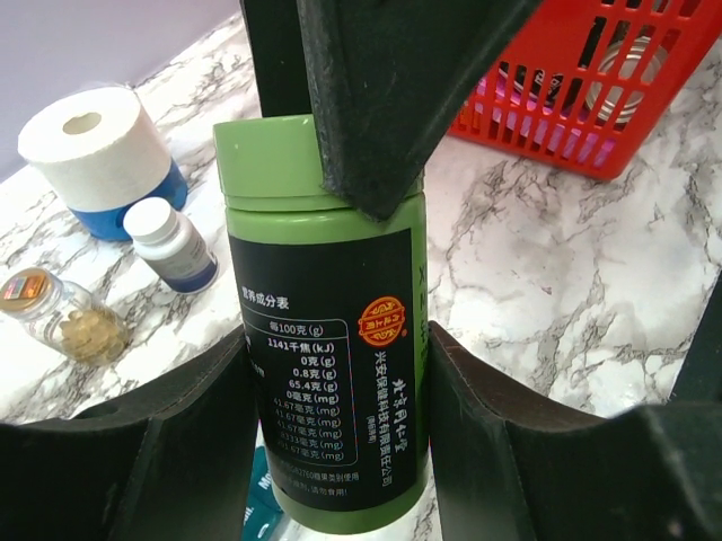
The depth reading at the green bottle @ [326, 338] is 9.7 centimetres.
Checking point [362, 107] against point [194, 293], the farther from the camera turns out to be point [194, 293].
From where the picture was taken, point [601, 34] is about 30.4 centimetres away.
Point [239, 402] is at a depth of 11.1 centimetres.
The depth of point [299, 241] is 9.0 centimetres.
